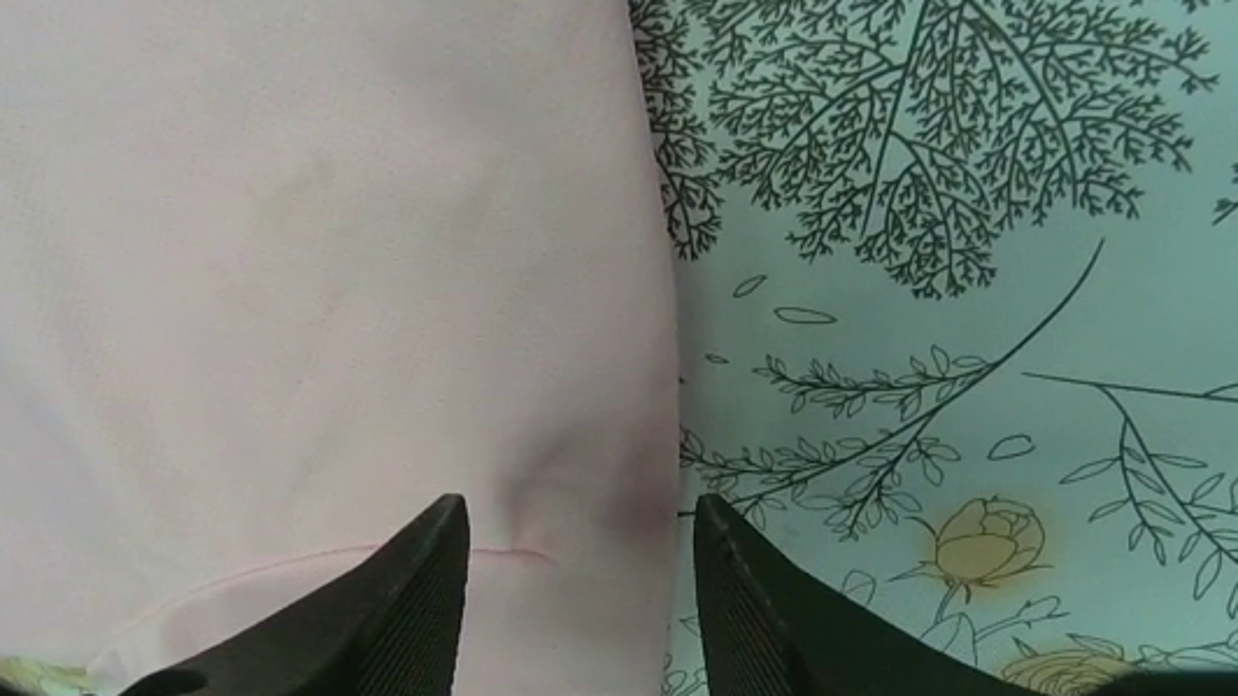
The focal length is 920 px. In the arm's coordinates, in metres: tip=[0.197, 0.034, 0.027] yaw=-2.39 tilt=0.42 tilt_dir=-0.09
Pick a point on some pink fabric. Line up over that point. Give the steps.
Pink fabric: pixel (252, 240)
Where the gripper would land: (610, 450)
Gap right in the image ~ -0.067 m
Gap up in the image ~ 0.032 m
Image right, in the arm's axes = (cos(yaw), sin(yaw)) = (cos(-2.39), sin(-2.39)) = (-0.731, -0.683)
Image up, in the arm's axes = (-sin(yaw), cos(yaw)) = (0.683, -0.731)
Move = gap right * image right + gap up * image up = -0.067 * (-0.731, -0.683) + 0.032 * (0.683, -0.731) = (0.071, 0.022) m
New position = tip + move = (0.197, 0.034) + (0.071, 0.022) = (0.268, 0.056) m
Length of the move = sqrt(0.071**2 + 0.022**2) = 0.074 m
Lined up to begin with (within 0.02 m)? 0.074 >= 0.02, so no
